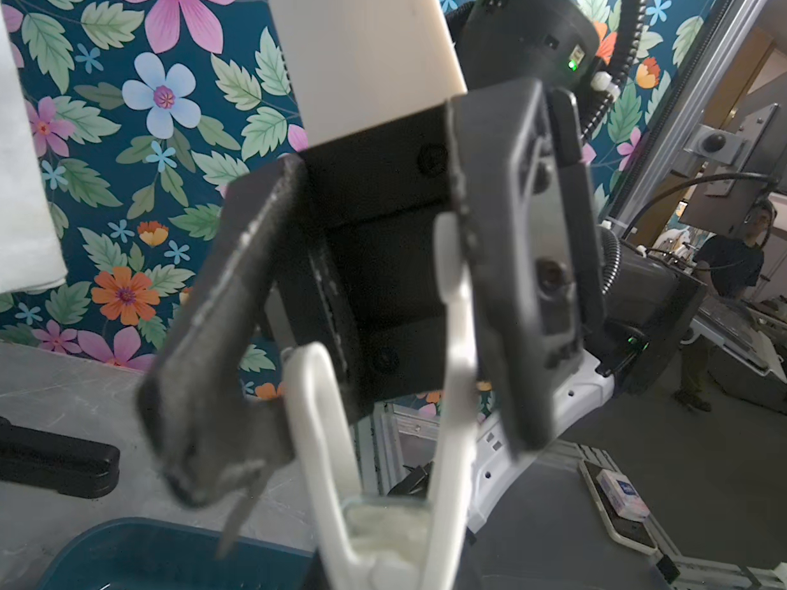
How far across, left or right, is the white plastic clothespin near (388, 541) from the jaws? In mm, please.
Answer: Left 2 mm
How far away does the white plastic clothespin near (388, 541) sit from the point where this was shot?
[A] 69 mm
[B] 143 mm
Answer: [A] 69 mm
